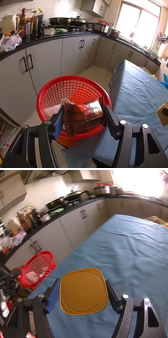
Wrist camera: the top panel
> depth of the grey cabinets @ x=44, y=60
Report lengths in inches. Leave out the unit.
24.6
> Which is nearer to the camera, would you say: the dark brown wrapper @ x=84, y=116 or the black counter @ x=49, y=38?
dark brown wrapper
> What's the as-the-crow-flies distance from the red basket @ x=73, y=93 to the dark brown wrapper @ x=84, y=116 in inches? Leave out the unit.
8.4
